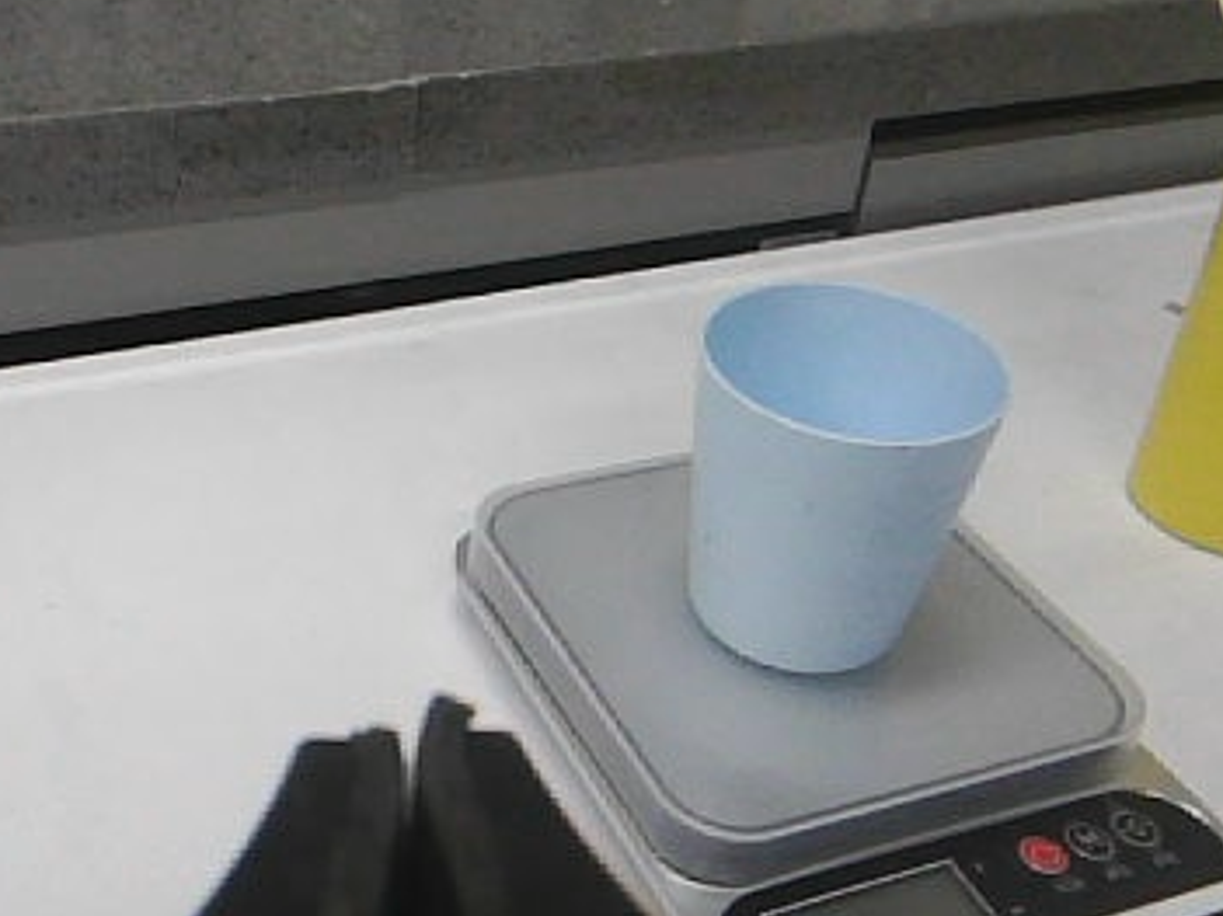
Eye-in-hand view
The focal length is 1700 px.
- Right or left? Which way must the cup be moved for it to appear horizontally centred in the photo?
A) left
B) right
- A) left
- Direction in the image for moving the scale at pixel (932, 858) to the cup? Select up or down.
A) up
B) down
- A) up
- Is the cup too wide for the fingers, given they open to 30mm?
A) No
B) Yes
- B) Yes
